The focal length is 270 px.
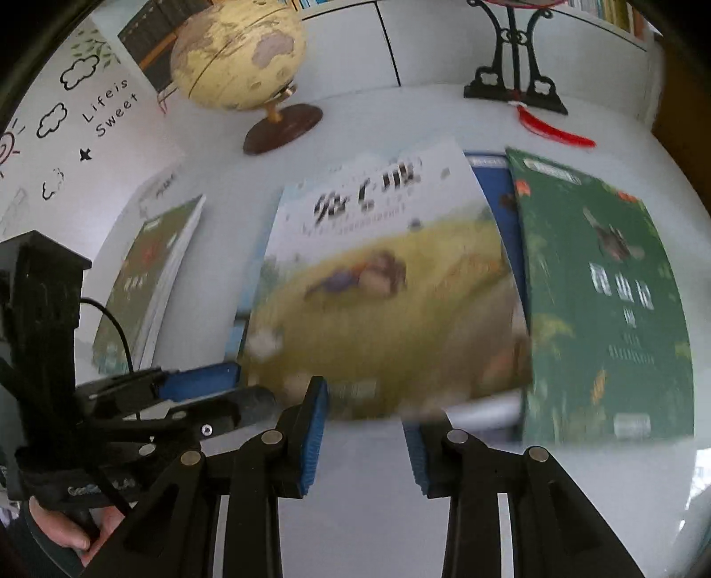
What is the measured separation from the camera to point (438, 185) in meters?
0.163

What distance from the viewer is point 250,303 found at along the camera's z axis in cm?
20.4

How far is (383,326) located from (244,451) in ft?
0.295

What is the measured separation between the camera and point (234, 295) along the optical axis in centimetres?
22.2

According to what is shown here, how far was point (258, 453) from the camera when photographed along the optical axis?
0.067 m

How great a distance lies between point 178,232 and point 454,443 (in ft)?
1.100

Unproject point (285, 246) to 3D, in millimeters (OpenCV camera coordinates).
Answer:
(-57, -52, 201)

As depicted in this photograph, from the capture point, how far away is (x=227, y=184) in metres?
0.323

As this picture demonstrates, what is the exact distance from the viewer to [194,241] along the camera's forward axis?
28.4 cm

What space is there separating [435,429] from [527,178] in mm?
190

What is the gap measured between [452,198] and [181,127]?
635 mm

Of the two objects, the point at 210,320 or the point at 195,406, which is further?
the point at 210,320

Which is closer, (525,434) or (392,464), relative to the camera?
(525,434)

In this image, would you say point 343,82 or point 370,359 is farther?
point 343,82

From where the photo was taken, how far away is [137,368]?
0.204 meters

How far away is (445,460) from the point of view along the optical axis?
0.229ft

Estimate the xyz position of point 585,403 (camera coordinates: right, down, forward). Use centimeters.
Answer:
(11.5, 4.5, 9.8)

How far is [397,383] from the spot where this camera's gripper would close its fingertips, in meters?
0.018

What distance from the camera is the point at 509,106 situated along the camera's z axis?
0.248m

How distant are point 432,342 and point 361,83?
461 mm

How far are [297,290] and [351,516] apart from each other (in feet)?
0.477

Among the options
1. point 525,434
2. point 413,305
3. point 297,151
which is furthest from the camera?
point 297,151

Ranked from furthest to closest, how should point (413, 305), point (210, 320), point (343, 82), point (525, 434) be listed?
1. point (343, 82)
2. point (210, 320)
3. point (413, 305)
4. point (525, 434)

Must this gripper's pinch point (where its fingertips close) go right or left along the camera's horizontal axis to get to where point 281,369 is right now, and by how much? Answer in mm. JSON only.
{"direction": "left", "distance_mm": 47}

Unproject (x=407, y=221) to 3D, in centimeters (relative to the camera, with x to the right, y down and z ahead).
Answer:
(3.0, -5.8, 16.0)

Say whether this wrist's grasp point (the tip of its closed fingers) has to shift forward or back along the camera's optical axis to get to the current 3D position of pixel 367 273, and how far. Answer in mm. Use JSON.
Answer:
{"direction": "forward", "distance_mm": 26}

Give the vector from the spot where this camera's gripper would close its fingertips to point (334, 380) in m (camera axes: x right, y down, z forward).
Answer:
(-0.014, -0.003, 0.007)
